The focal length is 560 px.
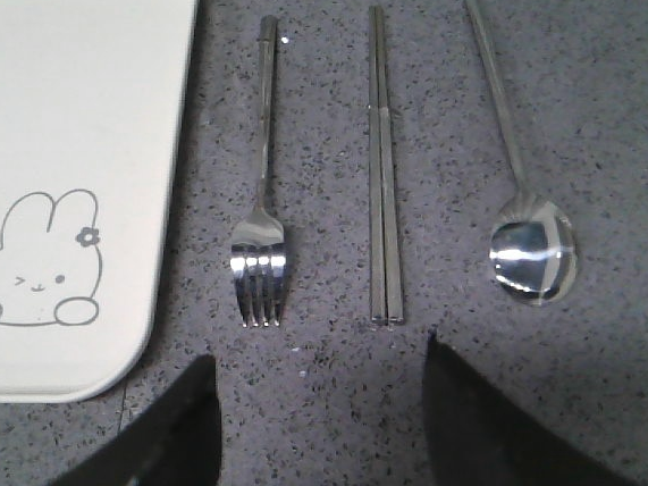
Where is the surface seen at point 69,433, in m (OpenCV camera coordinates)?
(-0.104, 0.078, 0.230)

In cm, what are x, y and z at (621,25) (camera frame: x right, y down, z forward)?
(15.8, -11.6, 30.3)

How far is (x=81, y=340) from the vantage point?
244 mm

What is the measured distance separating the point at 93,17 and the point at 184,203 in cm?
14.7

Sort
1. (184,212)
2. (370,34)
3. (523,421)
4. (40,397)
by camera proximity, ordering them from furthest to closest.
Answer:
(370,34)
(184,212)
(40,397)
(523,421)

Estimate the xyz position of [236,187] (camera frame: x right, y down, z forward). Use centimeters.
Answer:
(-4.3, -2.7, 27.6)

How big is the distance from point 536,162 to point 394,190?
0.069 metres

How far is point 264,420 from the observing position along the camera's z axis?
0.746 ft

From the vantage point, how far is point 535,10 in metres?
0.312

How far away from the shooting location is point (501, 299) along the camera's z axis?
24.2cm

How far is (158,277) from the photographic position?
0.807 feet

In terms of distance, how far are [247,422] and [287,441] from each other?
0.018 metres

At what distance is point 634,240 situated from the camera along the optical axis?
0.250 m

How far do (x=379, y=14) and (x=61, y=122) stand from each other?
0.185 metres

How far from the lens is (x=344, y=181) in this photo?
0.274 metres

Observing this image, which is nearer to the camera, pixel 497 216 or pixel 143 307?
pixel 143 307

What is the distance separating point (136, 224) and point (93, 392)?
83 millimetres

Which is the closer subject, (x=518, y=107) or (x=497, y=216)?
(x=497, y=216)

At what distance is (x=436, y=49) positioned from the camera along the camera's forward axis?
305 mm

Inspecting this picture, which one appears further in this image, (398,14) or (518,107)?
(398,14)

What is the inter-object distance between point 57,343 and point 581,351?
0.727 feet

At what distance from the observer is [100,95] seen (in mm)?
306

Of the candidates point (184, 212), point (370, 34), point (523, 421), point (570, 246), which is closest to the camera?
point (523, 421)
